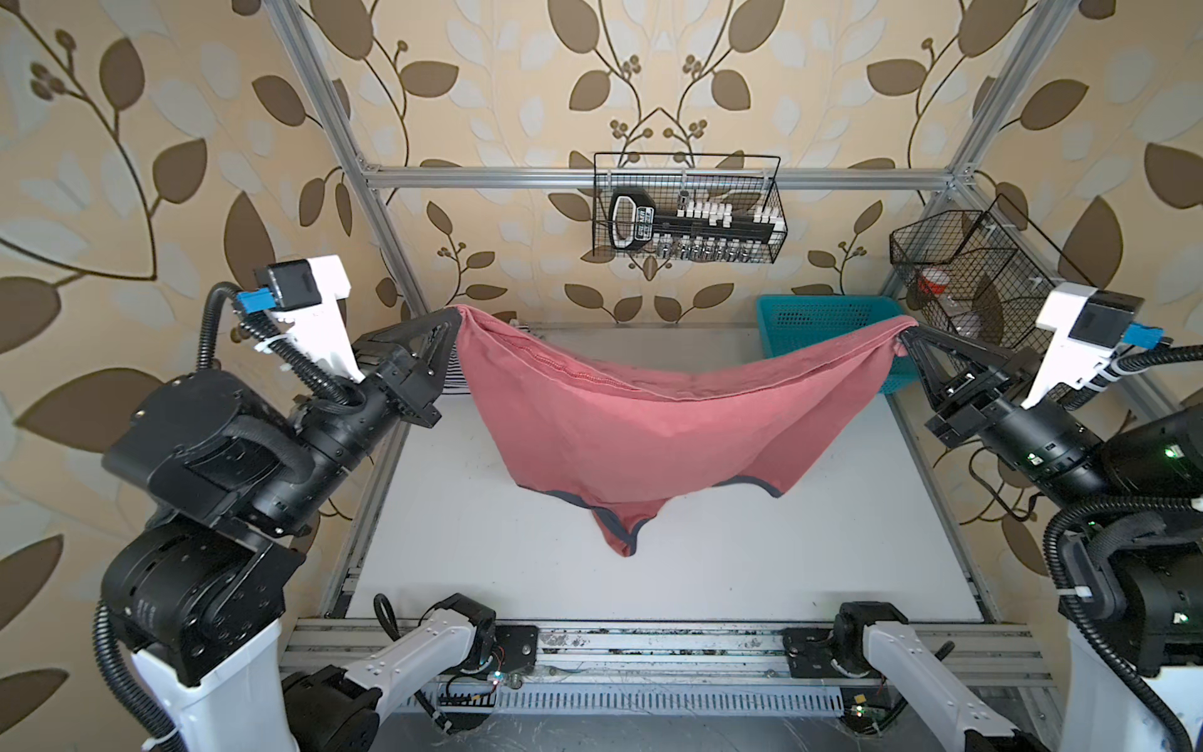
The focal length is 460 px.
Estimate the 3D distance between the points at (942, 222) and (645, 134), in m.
0.626
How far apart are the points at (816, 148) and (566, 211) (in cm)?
52.0
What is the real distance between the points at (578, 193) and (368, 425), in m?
0.763
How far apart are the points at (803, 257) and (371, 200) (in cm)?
97.0
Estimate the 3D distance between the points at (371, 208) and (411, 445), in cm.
51.0
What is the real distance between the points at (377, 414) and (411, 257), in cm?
87.8
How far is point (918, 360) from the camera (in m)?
0.432
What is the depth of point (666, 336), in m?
1.216
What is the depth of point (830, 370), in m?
0.423
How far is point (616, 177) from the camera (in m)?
0.912
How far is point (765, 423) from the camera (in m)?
0.536
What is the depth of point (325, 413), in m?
0.328
